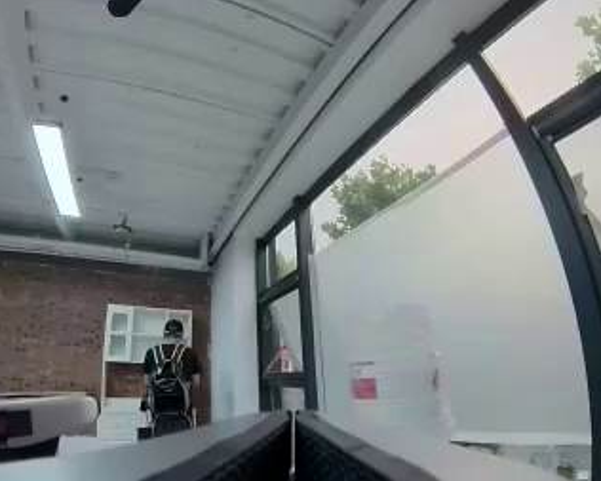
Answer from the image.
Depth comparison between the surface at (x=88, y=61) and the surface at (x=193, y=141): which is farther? the surface at (x=193, y=141)
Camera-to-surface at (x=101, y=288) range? 3.06 m
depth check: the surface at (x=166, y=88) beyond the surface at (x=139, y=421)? nope
